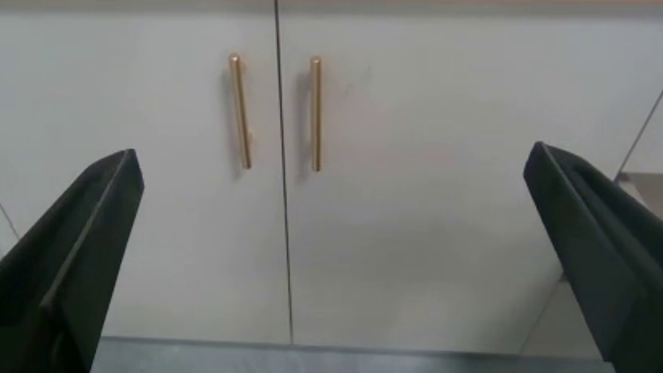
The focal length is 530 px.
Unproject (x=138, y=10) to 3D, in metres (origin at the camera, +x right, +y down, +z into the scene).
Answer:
(-0.180, -0.165, 0.470)

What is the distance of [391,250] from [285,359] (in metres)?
0.384

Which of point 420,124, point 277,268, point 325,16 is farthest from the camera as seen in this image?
point 277,268

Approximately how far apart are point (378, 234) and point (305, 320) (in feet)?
0.793

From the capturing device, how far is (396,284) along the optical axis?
78.6 centimetres

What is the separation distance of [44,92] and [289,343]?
58.1cm

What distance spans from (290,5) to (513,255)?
1.575 ft

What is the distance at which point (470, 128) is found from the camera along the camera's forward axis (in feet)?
1.912

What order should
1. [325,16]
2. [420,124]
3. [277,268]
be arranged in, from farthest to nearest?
[277,268] → [420,124] → [325,16]

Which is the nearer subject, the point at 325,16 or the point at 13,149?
the point at 325,16

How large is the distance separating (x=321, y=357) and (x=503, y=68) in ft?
2.182

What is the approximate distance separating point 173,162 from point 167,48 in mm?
154

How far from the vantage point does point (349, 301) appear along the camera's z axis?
818 mm

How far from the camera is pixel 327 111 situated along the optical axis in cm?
56.0

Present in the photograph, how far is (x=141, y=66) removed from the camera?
51.4 cm

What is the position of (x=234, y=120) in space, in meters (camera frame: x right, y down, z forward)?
(-0.107, -0.073, 0.566)

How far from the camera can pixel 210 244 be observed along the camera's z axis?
2.336ft

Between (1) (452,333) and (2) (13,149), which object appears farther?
(1) (452,333)

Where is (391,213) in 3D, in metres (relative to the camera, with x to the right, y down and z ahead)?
(0.077, 0.035, 0.678)

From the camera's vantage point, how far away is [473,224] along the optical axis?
0.697m

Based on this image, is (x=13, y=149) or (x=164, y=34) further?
(x=13, y=149)

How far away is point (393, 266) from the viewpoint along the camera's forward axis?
75.7cm

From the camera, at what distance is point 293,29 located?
1.605 ft
